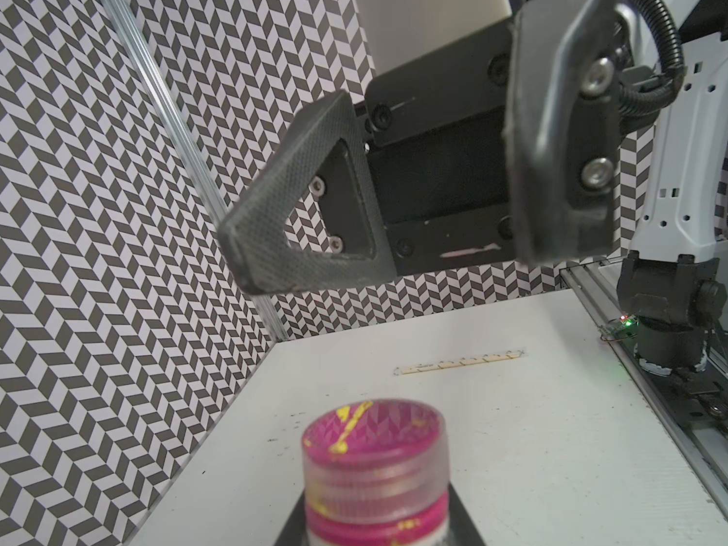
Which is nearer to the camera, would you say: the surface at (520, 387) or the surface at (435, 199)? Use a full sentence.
Weighing the surface at (520, 387) against the surface at (435, 199) for camera distance, the nearer is the surface at (435, 199).

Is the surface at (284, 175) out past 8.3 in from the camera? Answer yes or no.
No.

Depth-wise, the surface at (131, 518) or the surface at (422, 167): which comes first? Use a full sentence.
Of the two, the surface at (131, 518) and the surface at (422, 167), the one nearest the camera is the surface at (422, 167).

